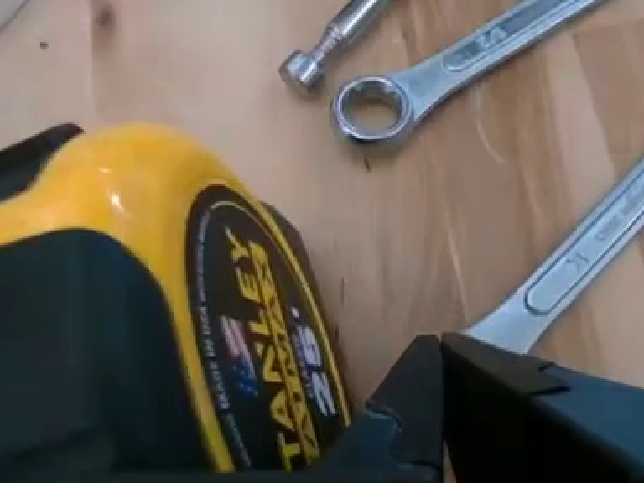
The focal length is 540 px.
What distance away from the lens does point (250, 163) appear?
143mm

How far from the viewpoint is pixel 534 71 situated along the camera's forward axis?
5.37 inches

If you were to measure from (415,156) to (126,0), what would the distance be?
0.097 meters

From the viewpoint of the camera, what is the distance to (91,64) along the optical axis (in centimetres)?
16.2

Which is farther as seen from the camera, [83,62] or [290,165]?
[83,62]

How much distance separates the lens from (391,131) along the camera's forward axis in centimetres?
13.5

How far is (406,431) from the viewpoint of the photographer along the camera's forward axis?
0.214ft

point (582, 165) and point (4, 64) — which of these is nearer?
point (582, 165)

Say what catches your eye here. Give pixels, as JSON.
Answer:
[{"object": "tape measure", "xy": [72, 299]}]

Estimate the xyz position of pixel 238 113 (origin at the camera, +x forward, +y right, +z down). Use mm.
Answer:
(149, -21, -33)

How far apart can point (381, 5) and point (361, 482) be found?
0.455 ft

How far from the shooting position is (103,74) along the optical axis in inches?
6.32

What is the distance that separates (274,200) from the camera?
13.9cm

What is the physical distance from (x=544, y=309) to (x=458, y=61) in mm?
67

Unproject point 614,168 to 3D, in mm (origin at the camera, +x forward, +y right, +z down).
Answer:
(125, 71, -18)

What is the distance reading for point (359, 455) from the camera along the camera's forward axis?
60mm

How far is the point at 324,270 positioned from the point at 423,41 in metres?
0.067

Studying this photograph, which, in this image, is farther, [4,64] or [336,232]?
[4,64]
